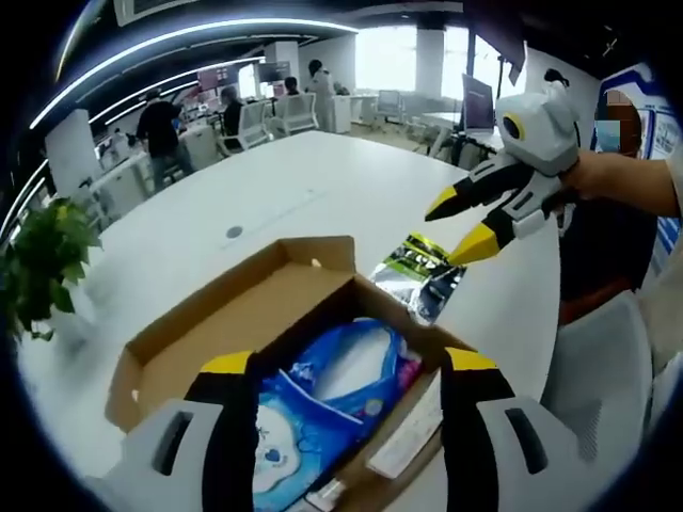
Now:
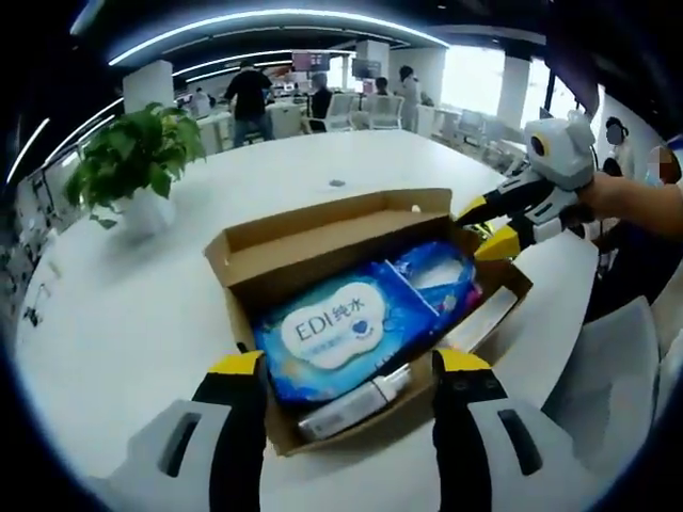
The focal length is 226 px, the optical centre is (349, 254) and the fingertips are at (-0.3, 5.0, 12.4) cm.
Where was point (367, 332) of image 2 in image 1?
[282, 460]
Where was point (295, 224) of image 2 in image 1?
[195, 313]
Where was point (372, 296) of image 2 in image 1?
[276, 420]
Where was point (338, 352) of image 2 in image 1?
[261, 479]
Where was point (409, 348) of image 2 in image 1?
[334, 464]
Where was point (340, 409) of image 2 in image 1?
out of view
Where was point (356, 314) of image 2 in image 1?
[264, 443]
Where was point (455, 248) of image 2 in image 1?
[373, 318]
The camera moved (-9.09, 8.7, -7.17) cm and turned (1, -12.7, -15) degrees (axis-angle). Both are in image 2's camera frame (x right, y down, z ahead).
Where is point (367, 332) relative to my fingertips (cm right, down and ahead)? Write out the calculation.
Match in image 1: (282, 460)
Lens distortion: too large to triangulate
Depth ≈ 21.0 cm
Right of the camera ≈ 1.7 cm
Down from the camera ≈ 7.7 cm
Offset = (right, down, depth) − fingertips = (1.7, 7.7, 21.0) − (-0.3, 5.0, 12.4) = (2.0, 2.7, 8.6) cm
If I closed now, would that point be between the fingertips? no
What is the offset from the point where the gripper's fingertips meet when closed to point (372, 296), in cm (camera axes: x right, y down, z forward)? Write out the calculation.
Match in image 1: (276, 420)
Lens distortion: too large to triangulate
Depth ≈ 23.4 cm
Right of the camera = (x − centre x) × depth ÷ focal length = (372 − 349) × 23.4 ÷ 226 = 2.4 cm
Down from the camera = (y − centre y) × depth ÷ focal length = (296 − 254) × 23.4 ÷ 226 = 4.3 cm
Offset = (right, down, depth) − fingertips = (2.4, 4.3, 23.4) − (-0.3, 5.0, 12.4) = (2.7, -0.7, 11.0) cm
If I closed now, would that point be between the fingertips? no
